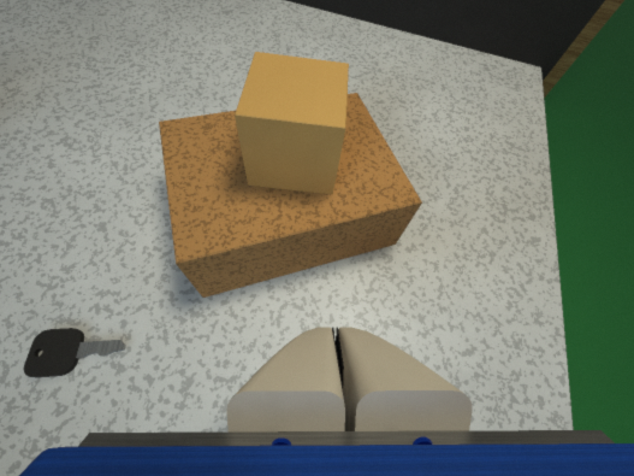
[request] What's farther from the viewpoint: the point at [519, 158] or the box near [276, 222]?
[reply] point at [519, 158]
[request] camera to the key near [64, 352] distance pls
[cm] Just the number.
[reply] 16.6
[request] camera to the cube near [292, 122] distance pls
[cm] Just the number.
[reply] 12.7
